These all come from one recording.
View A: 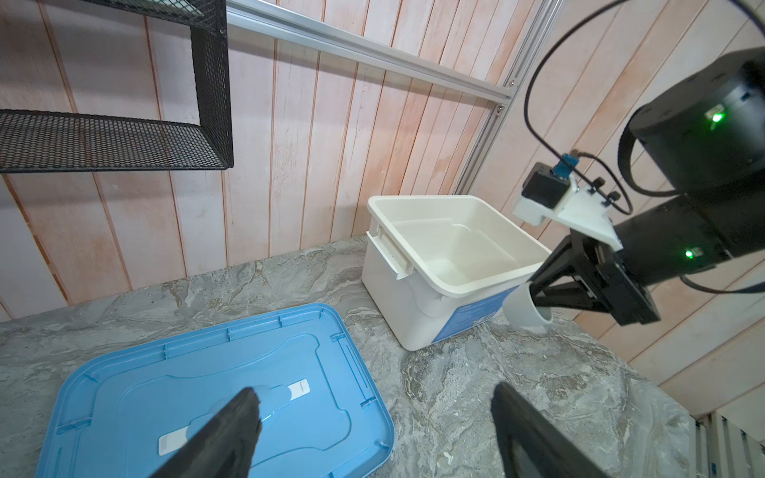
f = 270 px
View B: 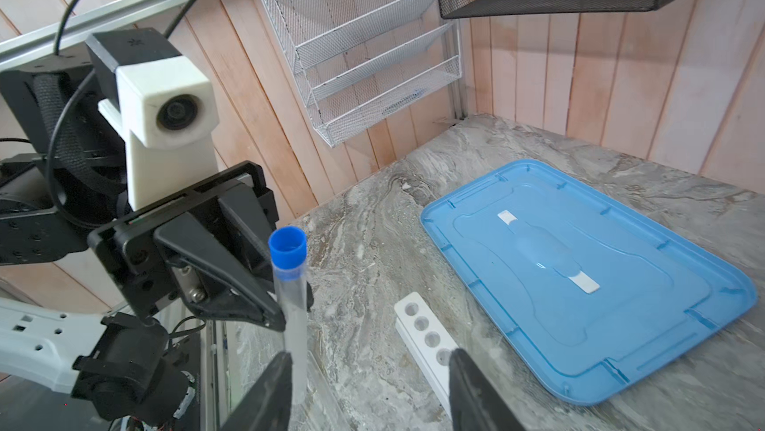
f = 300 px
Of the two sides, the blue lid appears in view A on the left.
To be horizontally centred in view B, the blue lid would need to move left.
